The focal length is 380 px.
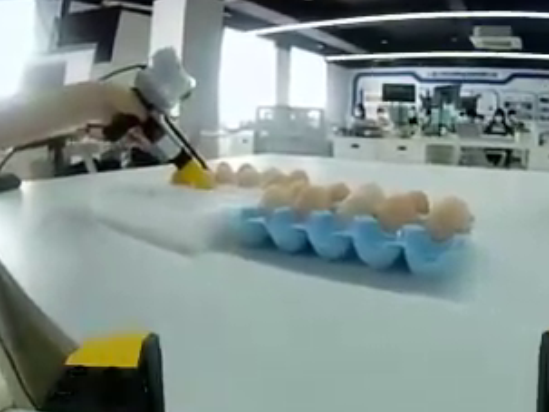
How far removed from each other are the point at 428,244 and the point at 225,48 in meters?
5.48

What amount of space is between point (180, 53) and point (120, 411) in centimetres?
458.2

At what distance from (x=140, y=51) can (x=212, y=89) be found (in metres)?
1.24

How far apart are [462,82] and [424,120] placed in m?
0.84

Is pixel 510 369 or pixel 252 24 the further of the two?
pixel 252 24

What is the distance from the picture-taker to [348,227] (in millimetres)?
354

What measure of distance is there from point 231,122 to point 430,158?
3257 millimetres

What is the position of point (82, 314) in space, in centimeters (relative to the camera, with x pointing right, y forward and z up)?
(-14.4, 24.9, -8.2)

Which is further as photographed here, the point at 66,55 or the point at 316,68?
the point at 316,68

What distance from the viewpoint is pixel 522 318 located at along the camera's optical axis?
8.58 inches

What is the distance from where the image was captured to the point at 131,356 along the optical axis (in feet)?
0.32

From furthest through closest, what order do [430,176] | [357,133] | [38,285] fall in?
1. [357,133]
2. [430,176]
3. [38,285]

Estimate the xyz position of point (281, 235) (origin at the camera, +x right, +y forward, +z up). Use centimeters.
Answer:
(0.7, 37.5, -2.8)

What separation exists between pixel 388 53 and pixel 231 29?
2.42 metres

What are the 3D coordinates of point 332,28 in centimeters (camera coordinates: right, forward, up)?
(77.8, 508.3, 257.8)

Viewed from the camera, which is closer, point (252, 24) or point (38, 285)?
point (38, 285)

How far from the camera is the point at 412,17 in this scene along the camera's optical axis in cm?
446.7

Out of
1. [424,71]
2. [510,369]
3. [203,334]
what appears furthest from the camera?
[424,71]

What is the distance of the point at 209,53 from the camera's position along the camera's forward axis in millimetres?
4525

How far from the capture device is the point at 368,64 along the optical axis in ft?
17.28

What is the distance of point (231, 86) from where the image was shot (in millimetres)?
5313

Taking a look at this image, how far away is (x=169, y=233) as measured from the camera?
1.504 ft

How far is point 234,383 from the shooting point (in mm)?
188
